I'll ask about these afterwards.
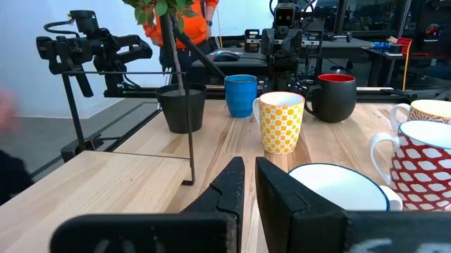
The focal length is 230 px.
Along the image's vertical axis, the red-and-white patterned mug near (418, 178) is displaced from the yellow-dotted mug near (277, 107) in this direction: down.
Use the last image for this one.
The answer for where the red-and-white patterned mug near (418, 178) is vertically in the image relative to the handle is down.
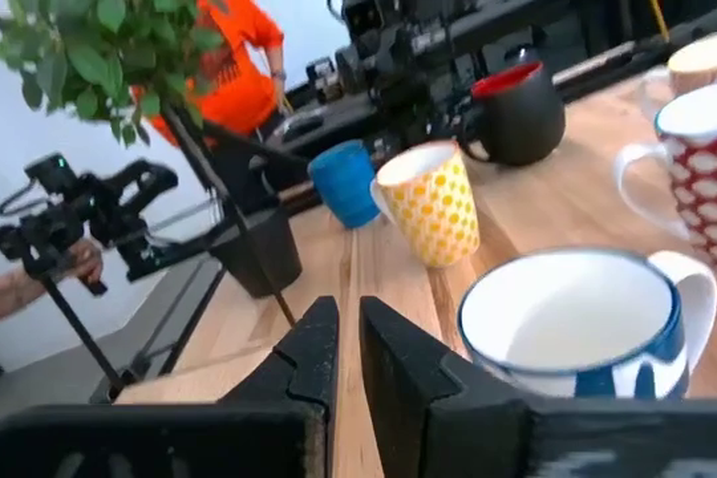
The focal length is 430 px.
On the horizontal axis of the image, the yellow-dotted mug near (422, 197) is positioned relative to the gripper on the right.
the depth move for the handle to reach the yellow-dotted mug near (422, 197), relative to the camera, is farther
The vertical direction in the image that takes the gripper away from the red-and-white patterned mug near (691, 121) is down.
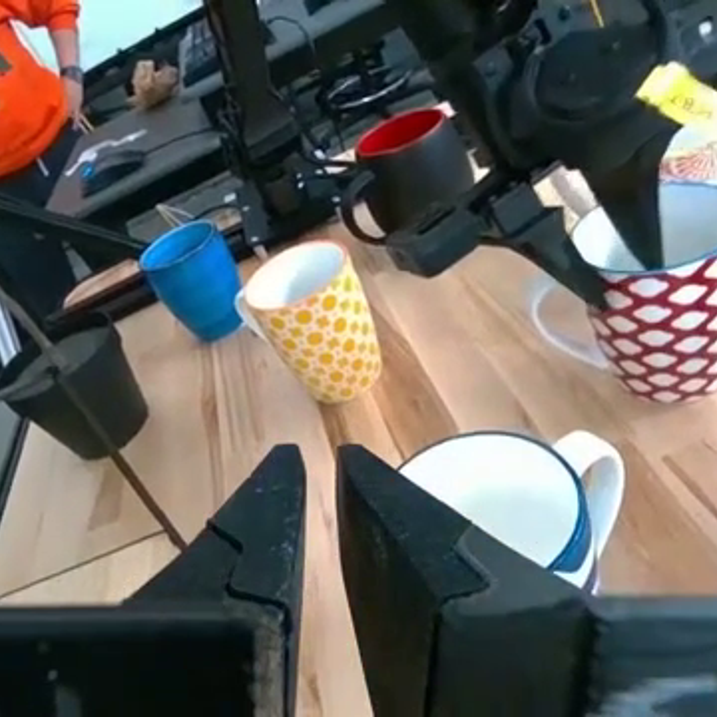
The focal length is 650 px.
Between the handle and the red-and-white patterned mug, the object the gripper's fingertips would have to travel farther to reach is the red-and-white patterned mug.
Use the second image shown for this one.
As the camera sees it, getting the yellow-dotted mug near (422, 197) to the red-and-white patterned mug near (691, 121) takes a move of 13.1 cm right, 3.4 cm up and 13.5 cm back.
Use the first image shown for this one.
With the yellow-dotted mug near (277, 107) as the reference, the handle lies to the right in the picture.
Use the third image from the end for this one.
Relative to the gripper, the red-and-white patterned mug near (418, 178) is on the right.
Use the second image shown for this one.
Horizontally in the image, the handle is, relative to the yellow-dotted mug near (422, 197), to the right.
